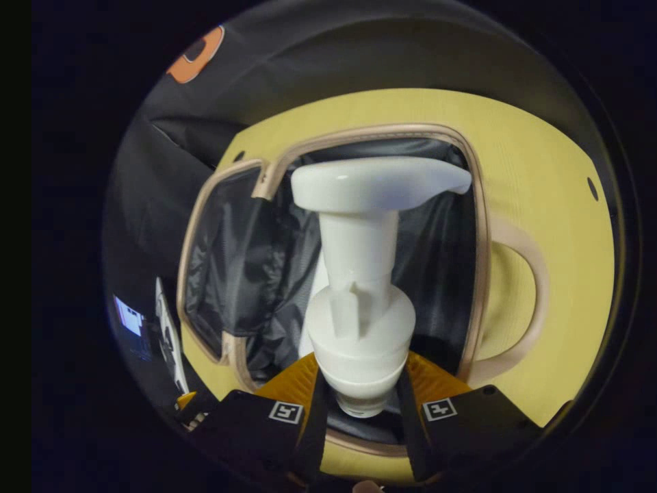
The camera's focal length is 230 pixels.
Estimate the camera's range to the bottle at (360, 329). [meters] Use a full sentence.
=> Relative to the camera, the bottle at (360, 329) sits at a depth of 0.074 m.
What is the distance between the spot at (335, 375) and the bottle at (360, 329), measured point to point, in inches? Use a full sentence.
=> The distance separating the spot at (335, 375) and the bottle at (360, 329) is roughly 1.3 in.
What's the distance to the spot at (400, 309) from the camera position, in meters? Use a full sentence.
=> The range from the camera to the spot at (400, 309) is 0.081 m.
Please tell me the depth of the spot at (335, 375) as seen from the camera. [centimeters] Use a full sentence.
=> The estimated depth of the spot at (335, 375) from the camera is 8.3 cm.
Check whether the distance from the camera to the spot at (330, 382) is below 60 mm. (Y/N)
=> N
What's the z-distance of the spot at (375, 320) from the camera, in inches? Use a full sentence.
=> The spot at (375, 320) lies at roughly 3.0 in from the camera.
